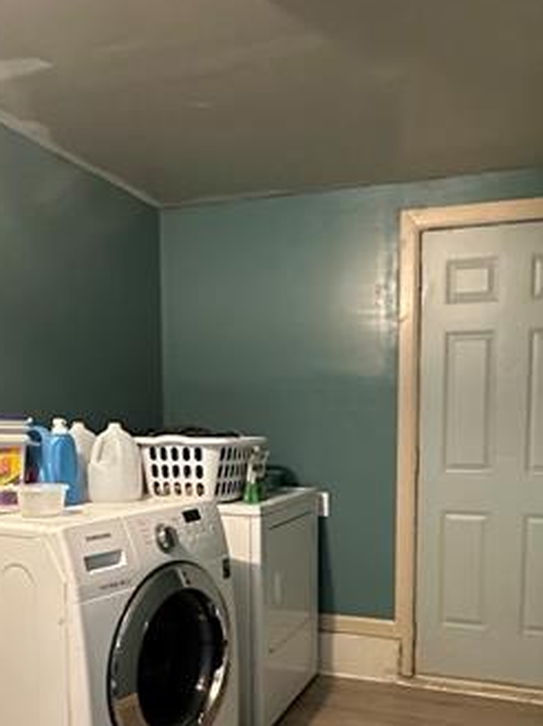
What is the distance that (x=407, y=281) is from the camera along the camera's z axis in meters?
2.68

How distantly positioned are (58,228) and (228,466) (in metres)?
1.10

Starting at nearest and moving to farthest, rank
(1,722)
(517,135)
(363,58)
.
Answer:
(1,722)
(363,58)
(517,135)

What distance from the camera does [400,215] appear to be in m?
2.76

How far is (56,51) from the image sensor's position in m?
1.94

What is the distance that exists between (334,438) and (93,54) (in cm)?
161

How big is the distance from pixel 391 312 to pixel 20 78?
1.52 meters

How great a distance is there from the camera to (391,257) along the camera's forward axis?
2764 mm

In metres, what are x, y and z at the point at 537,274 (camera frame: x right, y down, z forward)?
(1.04, -0.30, 2.53)

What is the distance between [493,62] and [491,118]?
1.06ft

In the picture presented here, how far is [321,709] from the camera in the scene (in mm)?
2276

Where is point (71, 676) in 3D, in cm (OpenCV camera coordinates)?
(-42, 67, 126)

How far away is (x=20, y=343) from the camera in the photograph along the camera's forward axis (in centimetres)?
230

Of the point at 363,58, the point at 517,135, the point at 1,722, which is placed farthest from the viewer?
the point at 517,135

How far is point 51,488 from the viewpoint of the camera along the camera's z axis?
1.54m

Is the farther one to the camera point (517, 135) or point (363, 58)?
point (517, 135)

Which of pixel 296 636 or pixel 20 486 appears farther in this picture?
pixel 296 636

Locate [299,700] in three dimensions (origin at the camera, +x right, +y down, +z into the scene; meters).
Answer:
(0.12, 1.39, 2.37)

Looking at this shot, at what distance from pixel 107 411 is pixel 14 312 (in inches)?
22.9

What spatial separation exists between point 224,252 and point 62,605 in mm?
2022

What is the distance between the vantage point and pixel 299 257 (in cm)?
291

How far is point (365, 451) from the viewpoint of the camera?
8.89 ft
